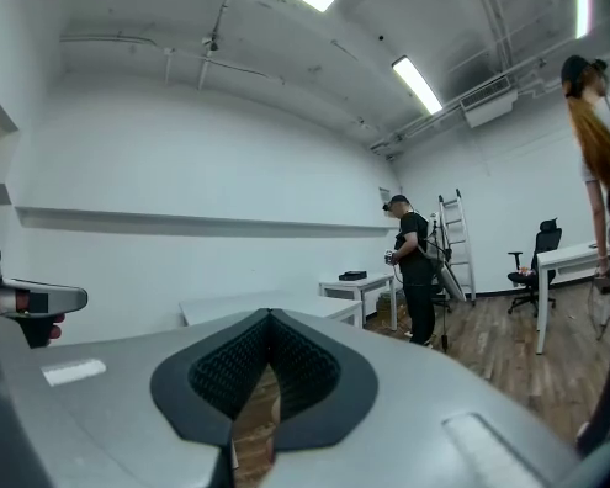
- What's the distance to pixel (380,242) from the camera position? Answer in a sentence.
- It's 10 feet away.
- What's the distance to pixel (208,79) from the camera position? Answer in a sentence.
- It's 5 feet away.
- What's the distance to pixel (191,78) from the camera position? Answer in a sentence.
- It's 4 feet away.
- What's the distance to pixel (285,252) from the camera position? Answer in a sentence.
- It's 7 feet away.
